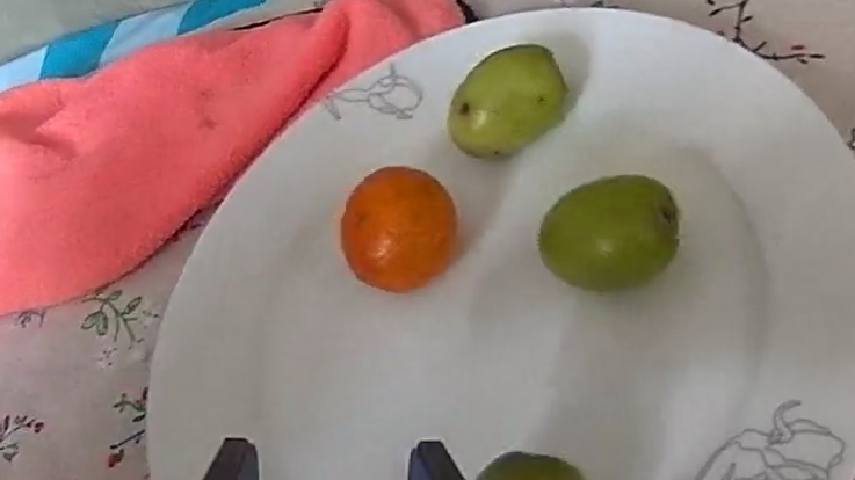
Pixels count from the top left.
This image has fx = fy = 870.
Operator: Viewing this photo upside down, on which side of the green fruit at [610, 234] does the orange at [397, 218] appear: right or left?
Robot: right
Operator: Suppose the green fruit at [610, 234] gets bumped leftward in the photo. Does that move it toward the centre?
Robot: yes
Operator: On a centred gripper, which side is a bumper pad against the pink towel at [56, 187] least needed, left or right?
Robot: right
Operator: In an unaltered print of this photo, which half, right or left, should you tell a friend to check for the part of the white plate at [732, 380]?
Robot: right
